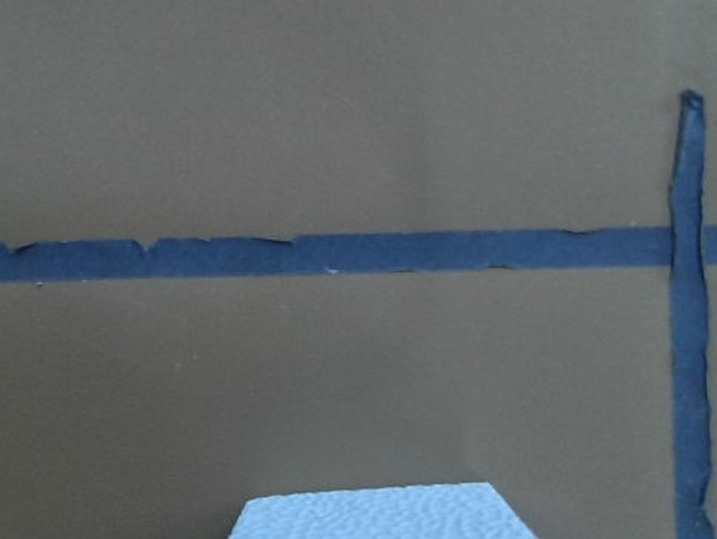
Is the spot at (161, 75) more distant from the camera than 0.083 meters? Yes.
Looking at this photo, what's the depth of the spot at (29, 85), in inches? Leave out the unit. 6.7
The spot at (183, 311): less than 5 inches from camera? No.
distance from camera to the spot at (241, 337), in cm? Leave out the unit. 16.9
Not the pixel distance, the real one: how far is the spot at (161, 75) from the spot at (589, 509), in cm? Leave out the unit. 15.0
